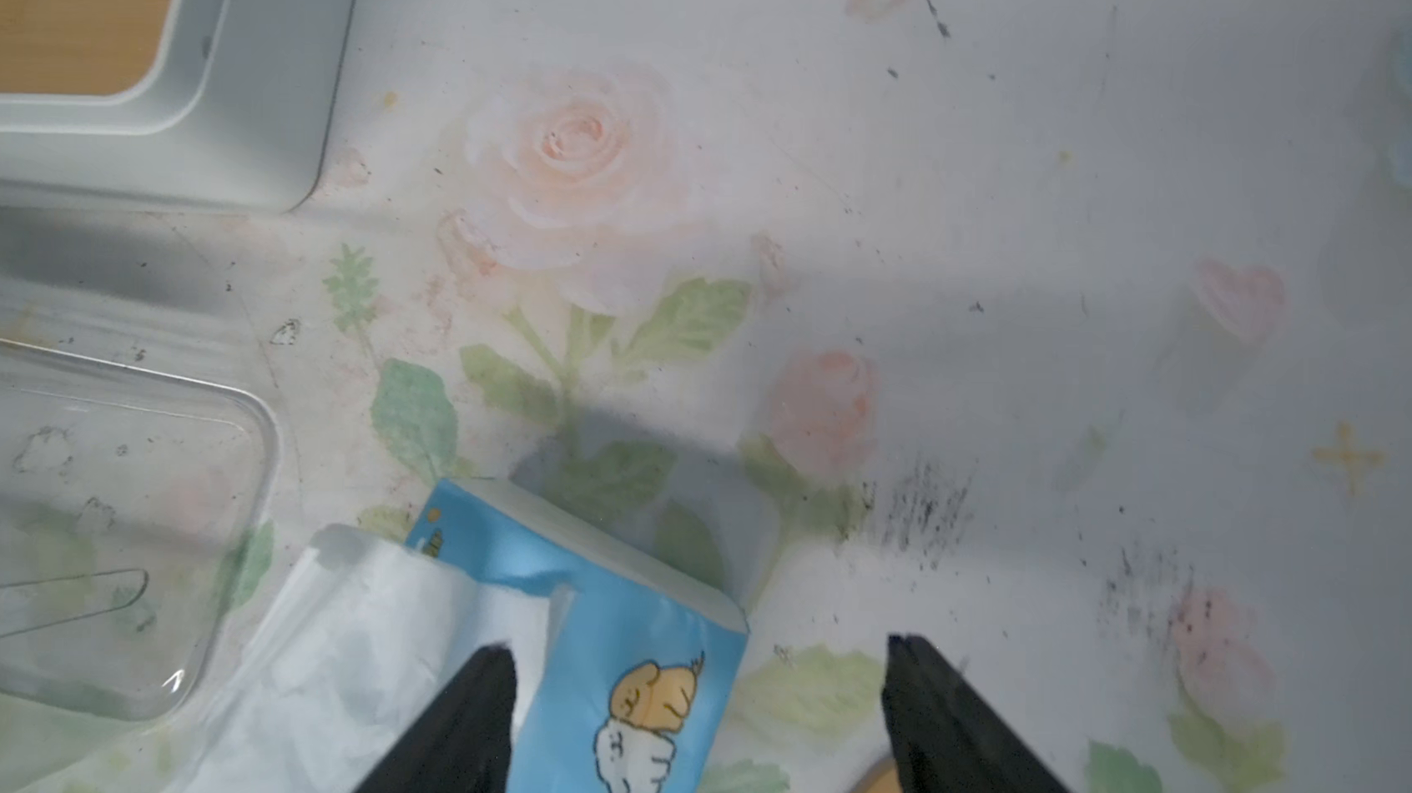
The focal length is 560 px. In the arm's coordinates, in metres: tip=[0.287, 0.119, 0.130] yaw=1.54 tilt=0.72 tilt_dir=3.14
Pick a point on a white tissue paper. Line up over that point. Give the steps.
White tissue paper: at (375, 624)
Spot straight below the gripper: (694, 603)
Error right in the image ≈ -0.074 m
Error up in the image ≈ -0.001 m
Image right, in the arm's axes = (cos(yaw), sin(yaw)) = (cos(1.54), sin(1.54)) = (0.031, 1.000)
Image up, in the arm's axes = (-sin(yaw), cos(yaw)) = (-1.000, 0.031)
Move = error right × image right + error up × image up = -0.074 × (0.031, 1.000) + (-0.001) × (-1.000, 0.031) = (-0.001, -0.074) m
Target = tip + move = (0.287, 0.119) + (-0.001, -0.074) = (0.286, 0.045) m
Length of the move = √((-0.001)² + (-0.074)²) = 0.074 m
Lined up before moving (within 0.02 m)? 0.074 ≥ 0.02, so no
